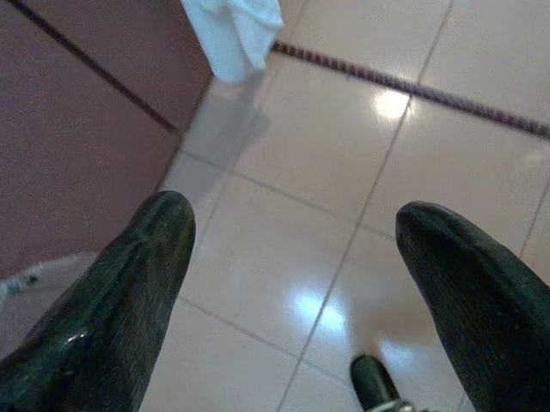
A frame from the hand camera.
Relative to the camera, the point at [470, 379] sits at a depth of 7 cm.
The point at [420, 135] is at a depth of 69 cm.
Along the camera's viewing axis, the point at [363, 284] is 69 cm out.
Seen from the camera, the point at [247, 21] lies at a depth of 60 cm.
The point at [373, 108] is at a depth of 72 cm.
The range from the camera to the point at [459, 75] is 68 cm.
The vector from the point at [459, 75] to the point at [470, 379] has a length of 75 cm.
